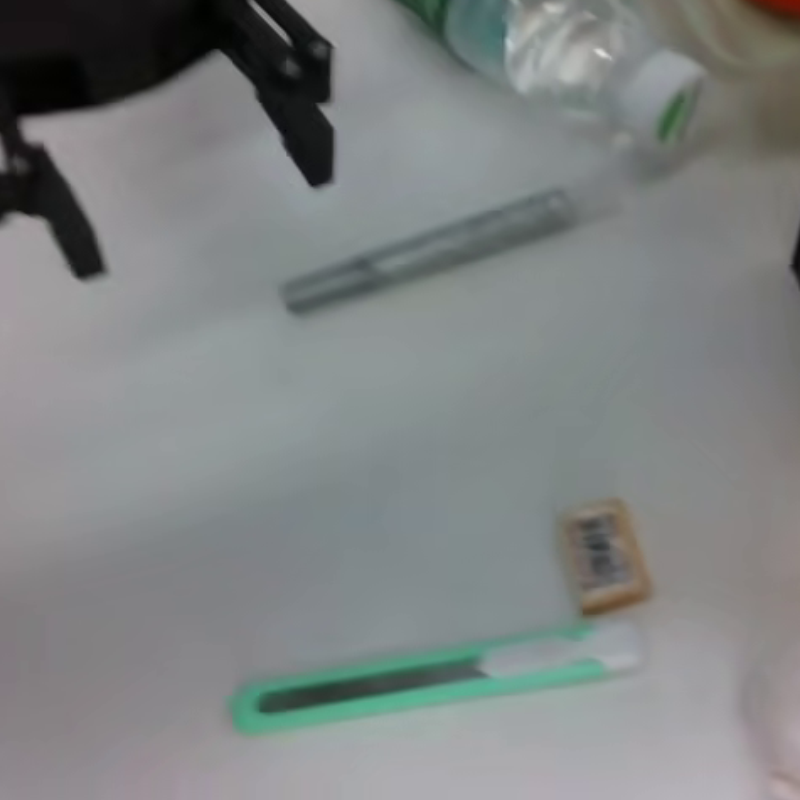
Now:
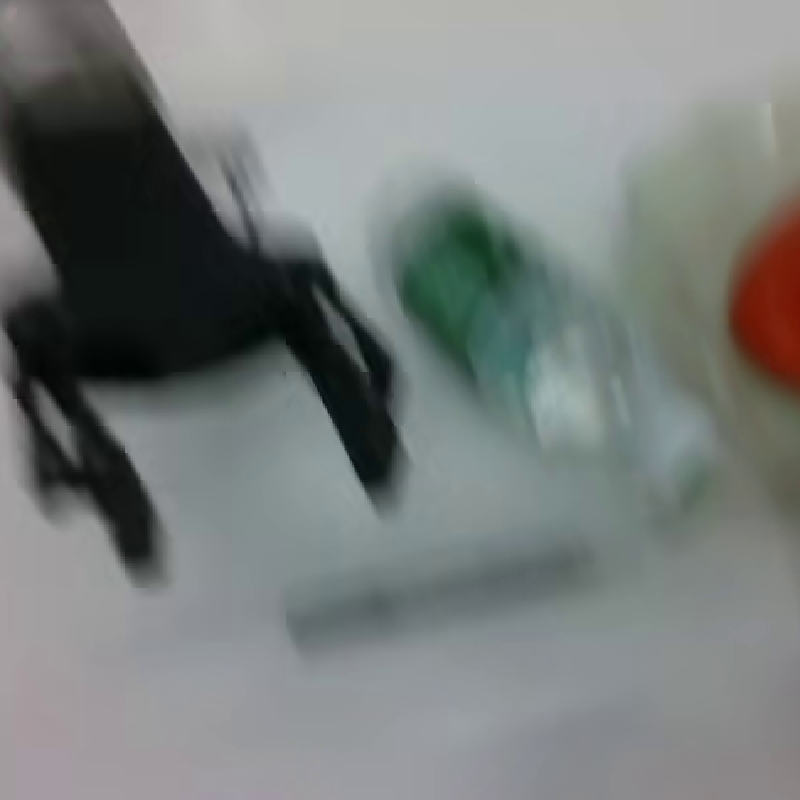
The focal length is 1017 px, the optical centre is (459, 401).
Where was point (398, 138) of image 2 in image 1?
out of view
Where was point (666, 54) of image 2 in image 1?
out of view
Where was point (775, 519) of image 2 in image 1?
[758, 146]
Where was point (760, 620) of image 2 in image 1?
[740, 247]
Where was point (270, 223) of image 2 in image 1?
out of view
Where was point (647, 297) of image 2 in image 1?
out of view
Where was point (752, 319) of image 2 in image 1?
out of view
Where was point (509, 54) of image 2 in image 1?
out of view
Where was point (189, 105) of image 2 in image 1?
out of view
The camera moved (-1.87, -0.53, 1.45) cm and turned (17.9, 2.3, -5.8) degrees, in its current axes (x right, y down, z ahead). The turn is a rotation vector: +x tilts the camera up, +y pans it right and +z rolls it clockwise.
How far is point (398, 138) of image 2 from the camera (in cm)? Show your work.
Same point in image 1: out of view, so can't triangulate
Estimated depth ≈ 54.7 cm
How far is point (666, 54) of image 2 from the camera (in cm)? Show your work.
Same point in image 1: out of view, so can't triangulate
Estimated depth ≈ 58.4 cm
